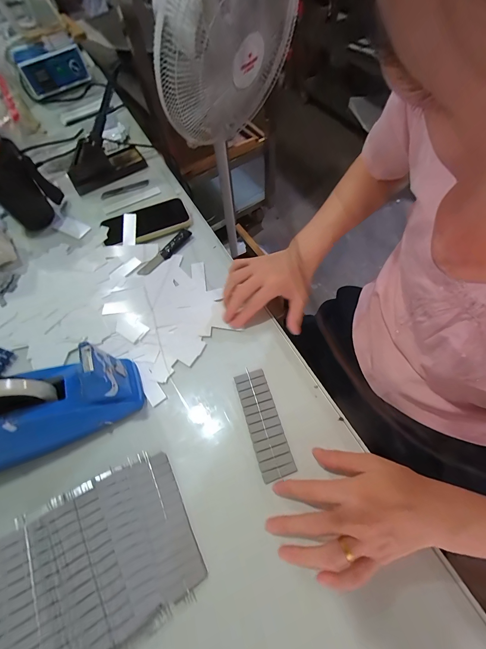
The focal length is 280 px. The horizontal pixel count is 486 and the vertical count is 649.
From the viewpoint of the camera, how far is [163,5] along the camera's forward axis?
510 millimetres

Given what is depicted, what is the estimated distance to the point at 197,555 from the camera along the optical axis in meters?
0.28

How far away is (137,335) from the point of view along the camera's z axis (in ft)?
1.34

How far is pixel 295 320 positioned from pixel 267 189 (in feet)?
4.53

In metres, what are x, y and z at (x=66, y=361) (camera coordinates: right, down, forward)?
(-0.260, 0.054, 0.410)

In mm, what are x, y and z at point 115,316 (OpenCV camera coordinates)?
(-197, -11, 432)

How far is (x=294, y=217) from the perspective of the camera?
68.04 inches

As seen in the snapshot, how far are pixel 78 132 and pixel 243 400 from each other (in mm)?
807

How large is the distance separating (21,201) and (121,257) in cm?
21.9

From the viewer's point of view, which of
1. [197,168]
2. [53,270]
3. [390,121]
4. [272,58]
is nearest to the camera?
[390,121]

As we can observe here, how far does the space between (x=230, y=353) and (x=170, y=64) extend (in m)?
0.57

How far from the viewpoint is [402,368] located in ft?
1.25

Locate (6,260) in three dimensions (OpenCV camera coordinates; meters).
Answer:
(-0.426, -0.115, 0.505)

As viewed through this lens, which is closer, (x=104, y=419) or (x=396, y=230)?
(x=104, y=419)

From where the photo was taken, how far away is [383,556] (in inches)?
9.63

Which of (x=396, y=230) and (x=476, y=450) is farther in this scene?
(x=396, y=230)

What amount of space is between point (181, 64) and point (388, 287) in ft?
1.88

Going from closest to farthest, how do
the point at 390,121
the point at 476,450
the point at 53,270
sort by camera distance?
the point at 390,121
the point at 476,450
the point at 53,270

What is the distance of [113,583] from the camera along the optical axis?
0.26 meters

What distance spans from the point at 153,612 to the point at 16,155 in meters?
0.68

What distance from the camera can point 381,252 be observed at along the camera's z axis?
554mm

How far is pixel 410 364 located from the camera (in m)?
0.38

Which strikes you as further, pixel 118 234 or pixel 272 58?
pixel 272 58
